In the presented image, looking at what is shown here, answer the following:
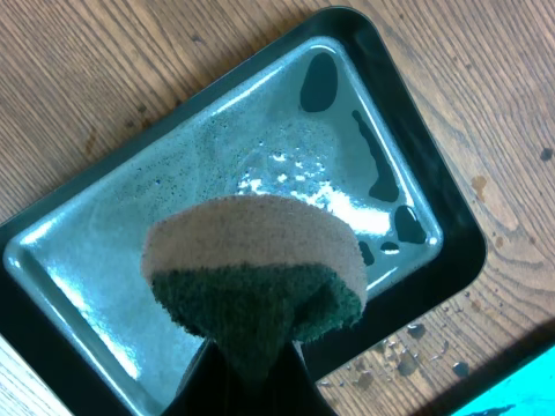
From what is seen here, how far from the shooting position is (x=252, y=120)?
23.6 centimetres

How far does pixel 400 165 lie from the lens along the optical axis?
0.26 metres

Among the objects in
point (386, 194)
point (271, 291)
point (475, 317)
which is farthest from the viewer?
point (475, 317)

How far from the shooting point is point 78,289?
237 millimetres

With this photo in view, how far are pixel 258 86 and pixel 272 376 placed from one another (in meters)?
0.20

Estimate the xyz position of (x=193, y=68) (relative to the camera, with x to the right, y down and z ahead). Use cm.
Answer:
(-5.2, -8.7, 23.0)

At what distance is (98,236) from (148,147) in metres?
0.07

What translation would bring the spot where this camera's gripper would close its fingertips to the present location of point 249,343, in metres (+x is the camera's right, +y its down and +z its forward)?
(0.003, -0.008, -0.022)

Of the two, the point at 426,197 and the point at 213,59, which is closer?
the point at 213,59

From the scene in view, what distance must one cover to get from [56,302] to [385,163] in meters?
0.24

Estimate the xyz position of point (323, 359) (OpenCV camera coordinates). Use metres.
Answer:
(0.029, 0.100, 0.248)

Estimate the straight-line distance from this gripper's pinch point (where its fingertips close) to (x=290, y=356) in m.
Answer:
0.02

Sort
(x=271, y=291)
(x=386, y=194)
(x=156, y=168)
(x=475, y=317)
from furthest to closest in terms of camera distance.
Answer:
(x=475, y=317), (x=386, y=194), (x=156, y=168), (x=271, y=291)

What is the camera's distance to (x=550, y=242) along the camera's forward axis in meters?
0.29

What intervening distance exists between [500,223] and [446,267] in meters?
0.06

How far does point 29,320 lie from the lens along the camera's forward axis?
0.22 meters

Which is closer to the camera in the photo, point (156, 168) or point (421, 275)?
point (156, 168)

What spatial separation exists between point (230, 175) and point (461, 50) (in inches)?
6.79

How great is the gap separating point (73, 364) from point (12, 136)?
0.496 feet

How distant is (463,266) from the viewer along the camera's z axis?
249 millimetres

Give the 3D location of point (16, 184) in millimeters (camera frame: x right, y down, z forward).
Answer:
(-166, -15, 226)

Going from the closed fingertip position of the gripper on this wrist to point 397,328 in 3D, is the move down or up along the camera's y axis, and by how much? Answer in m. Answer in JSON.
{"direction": "down", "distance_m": 0.041}

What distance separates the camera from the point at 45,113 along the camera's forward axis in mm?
221

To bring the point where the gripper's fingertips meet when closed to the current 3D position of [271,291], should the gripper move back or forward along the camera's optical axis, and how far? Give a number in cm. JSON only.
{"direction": "back", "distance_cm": 2.0}

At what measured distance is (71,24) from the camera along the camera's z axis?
0.21 m

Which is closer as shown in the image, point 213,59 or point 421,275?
point 213,59

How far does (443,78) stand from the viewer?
0.26 meters
